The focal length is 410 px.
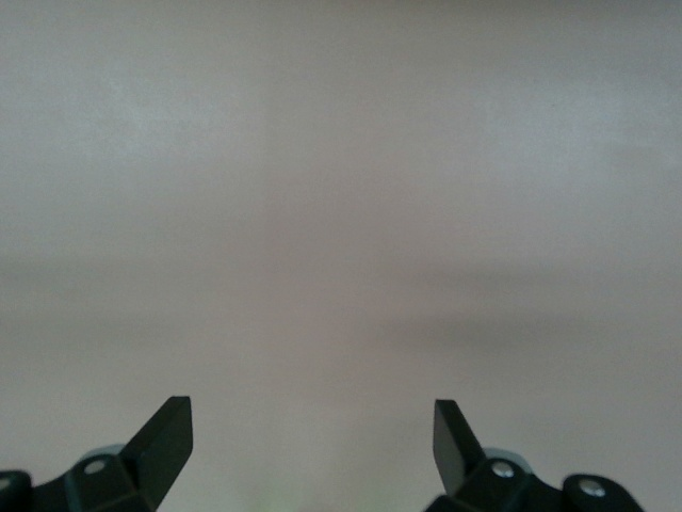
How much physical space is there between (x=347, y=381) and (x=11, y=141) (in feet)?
1.836

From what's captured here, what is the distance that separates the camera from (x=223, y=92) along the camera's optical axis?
0.532 m

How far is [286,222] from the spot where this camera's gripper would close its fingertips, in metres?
0.424

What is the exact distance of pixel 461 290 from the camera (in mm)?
597

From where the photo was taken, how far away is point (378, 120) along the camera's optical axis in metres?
0.548

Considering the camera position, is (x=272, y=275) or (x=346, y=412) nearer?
(x=272, y=275)

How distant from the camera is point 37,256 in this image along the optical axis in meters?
0.562

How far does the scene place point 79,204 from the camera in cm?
55.1

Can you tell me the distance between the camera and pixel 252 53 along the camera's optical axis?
52.5 cm

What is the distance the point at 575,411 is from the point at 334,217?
0.486 m

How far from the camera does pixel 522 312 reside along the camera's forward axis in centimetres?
60.8

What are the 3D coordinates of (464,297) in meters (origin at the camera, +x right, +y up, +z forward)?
(0.175, -0.057, 0.599)

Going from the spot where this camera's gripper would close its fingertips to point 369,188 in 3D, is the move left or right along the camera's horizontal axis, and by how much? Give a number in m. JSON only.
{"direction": "right", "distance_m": 0.046}

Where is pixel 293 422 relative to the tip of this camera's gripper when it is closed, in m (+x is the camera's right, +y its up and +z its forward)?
(-0.065, -0.191, 0.462)

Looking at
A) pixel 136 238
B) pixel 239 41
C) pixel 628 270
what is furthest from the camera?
pixel 628 270

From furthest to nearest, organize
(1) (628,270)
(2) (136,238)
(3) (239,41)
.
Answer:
1. (1) (628,270)
2. (2) (136,238)
3. (3) (239,41)

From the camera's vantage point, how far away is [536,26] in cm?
53.4

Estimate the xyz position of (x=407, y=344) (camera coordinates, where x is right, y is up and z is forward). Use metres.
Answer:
(0.094, -0.127, 0.609)

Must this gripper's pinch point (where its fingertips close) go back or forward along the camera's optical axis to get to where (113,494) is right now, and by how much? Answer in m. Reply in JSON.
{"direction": "back", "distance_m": 0.069}

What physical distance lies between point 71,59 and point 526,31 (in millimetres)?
586

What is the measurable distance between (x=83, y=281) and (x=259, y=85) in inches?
14.25

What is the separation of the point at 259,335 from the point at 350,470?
0.865 feet

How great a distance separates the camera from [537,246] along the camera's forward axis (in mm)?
590

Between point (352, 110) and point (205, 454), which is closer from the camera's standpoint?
point (352, 110)

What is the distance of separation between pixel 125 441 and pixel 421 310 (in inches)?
19.21

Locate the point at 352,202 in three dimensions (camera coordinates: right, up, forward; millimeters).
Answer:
(12, 76, 567)

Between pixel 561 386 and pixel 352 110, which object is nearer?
pixel 352 110
